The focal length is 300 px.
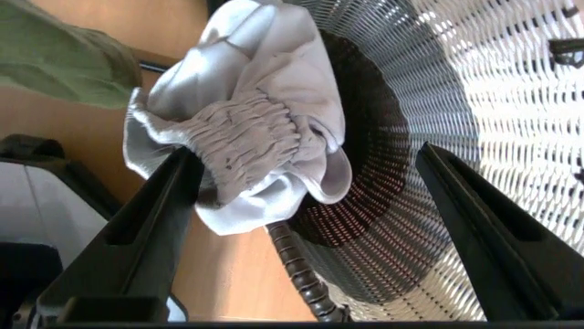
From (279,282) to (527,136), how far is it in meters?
0.593

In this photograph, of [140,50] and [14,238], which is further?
[140,50]

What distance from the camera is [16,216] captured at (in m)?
0.358

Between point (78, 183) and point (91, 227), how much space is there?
0.059 metres

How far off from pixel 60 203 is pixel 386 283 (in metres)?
0.481

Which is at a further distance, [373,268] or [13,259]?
[373,268]

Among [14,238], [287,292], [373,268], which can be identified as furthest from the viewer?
[287,292]

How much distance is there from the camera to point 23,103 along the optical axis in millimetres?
520

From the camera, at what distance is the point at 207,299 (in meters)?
0.686

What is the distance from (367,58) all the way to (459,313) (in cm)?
41.9

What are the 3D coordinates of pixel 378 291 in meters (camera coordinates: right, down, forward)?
(0.139, 0.201, 0.470)

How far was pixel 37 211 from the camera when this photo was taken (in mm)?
362

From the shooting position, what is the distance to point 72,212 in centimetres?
37.0

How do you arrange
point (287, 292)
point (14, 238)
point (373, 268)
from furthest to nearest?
point (287, 292), point (373, 268), point (14, 238)

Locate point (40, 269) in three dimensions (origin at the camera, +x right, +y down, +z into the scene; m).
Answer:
(-0.325, 0.134, 0.374)

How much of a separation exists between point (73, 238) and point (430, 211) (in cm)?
53.6

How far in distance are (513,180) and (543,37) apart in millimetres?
181

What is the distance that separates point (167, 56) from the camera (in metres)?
0.565

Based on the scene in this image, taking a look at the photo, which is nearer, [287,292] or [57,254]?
[57,254]

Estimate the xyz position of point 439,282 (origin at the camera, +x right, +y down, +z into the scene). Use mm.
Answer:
(219, 173, 432)

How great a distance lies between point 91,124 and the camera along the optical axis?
1.814ft

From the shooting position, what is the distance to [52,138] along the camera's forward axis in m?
0.536

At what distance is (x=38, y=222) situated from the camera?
0.365m
